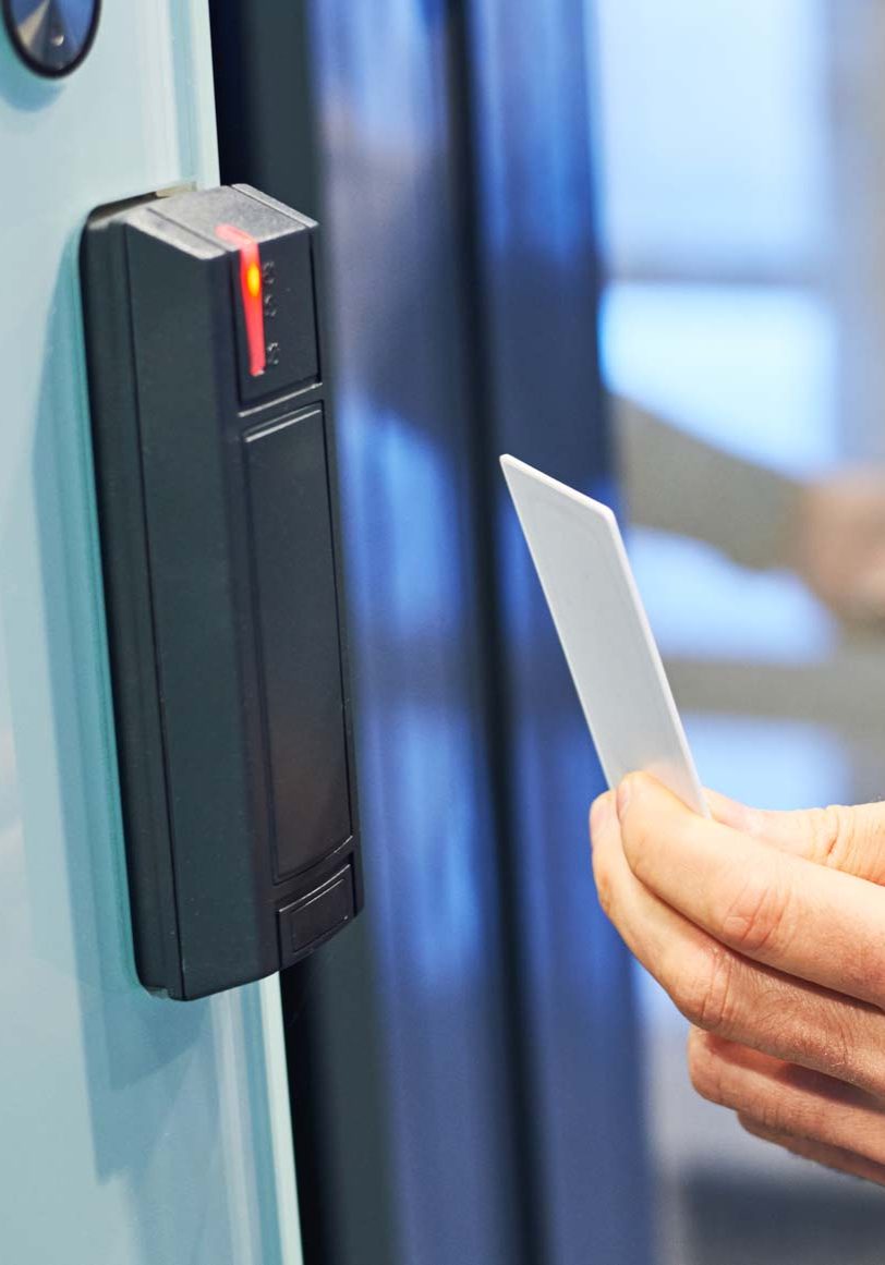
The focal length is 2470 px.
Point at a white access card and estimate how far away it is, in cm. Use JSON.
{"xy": [603, 631], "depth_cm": 45.7}
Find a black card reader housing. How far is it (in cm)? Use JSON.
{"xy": [220, 584], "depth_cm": 40.6}
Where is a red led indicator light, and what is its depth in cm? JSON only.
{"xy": [250, 293], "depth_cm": 39.9}
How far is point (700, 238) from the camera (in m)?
0.63
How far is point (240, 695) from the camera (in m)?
0.41
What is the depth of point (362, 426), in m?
0.56
